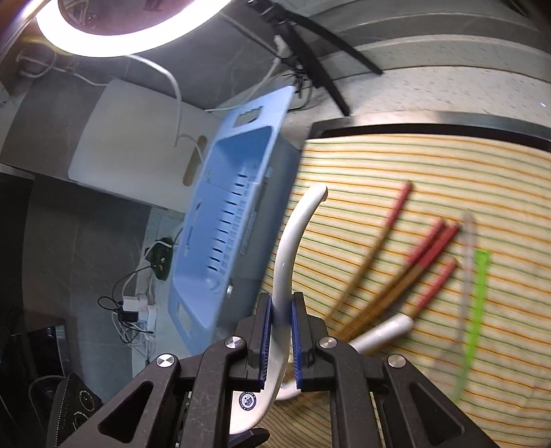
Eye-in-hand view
<question>Tell me how far it is between pixel (146, 199) and pixel (136, 229).
A) 31 cm
B) 47 cm</question>
<answer>A) 31 cm</answer>
<question>Find the depth of pixel (266, 173).
A) 24 cm
B) 14 cm</question>
<answer>A) 24 cm</answer>
<question>Check if pixel (428, 174) is closer to camera than pixel (146, 199).
A) Yes
B) No</question>
<answer>A) Yes</answer>
<question>Tell me the distance from the camera to pixel (133, 280).
A) 69 cm
B) 36 cm
C) 133 cm</question>
<answer>A) 69 cm</answer>
<question>Need depth of pixel (347, 293) from the camera.
A) 18 cm
B) 30 cm</question>
<answer>A) 18 cm</answer>
